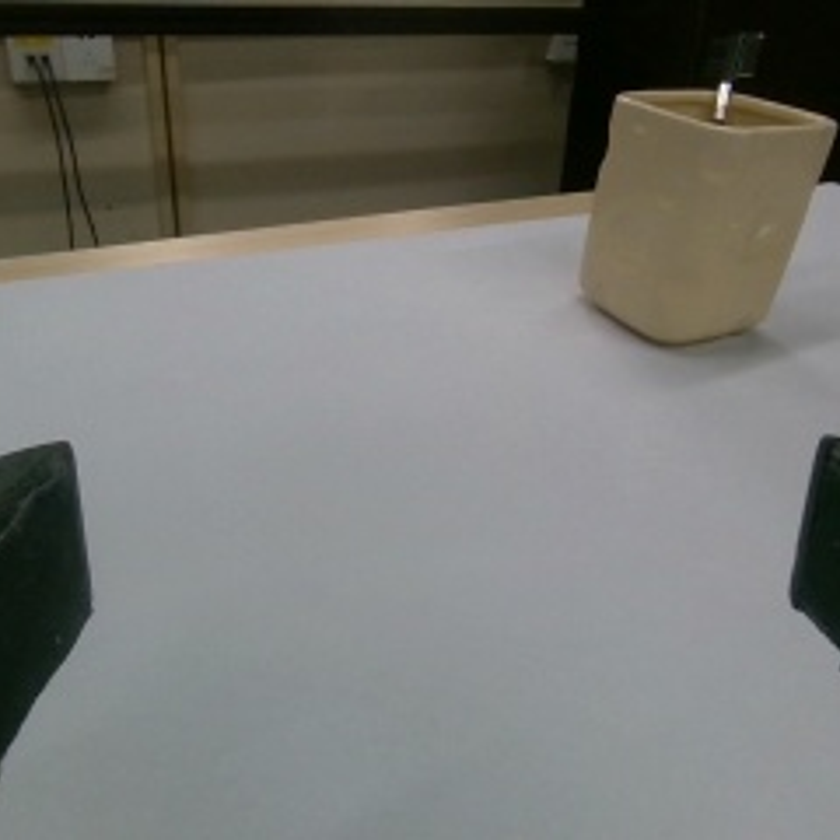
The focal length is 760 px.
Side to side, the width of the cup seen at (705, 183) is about 97 mm.
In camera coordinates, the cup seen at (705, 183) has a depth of 337 mm.
